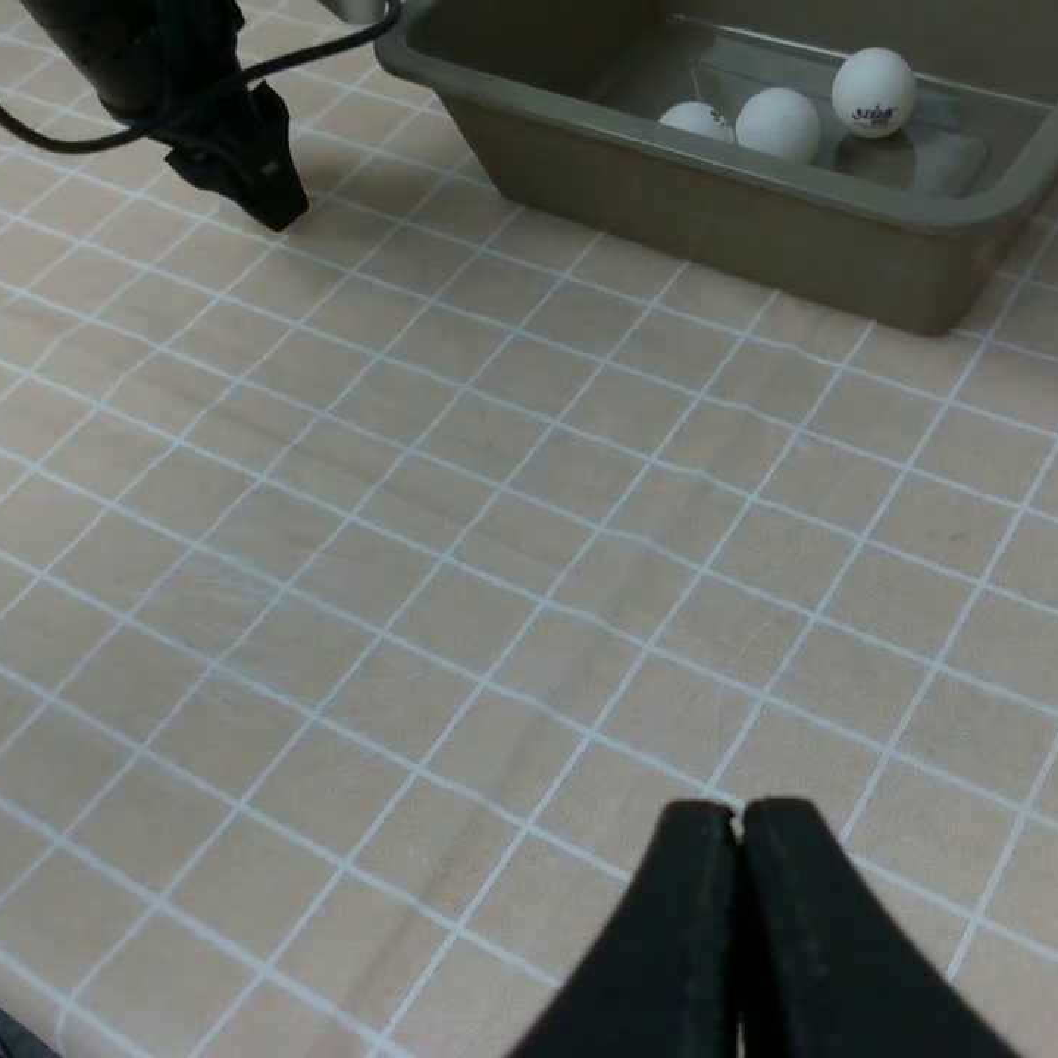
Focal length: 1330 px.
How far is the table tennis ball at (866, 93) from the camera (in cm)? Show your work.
Real size ≈ 3.9 cm
Opposite edges: (832, 93), (916, 93)
Apparent size = 916 − 832 = 84 px
Distance = focal length × real size ÷ apparent size = 1330 × 3.9 ÷ 84 = 61.8 cm
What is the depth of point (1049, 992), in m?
0.397
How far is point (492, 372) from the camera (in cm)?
58.1
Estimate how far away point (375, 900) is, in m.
0.438
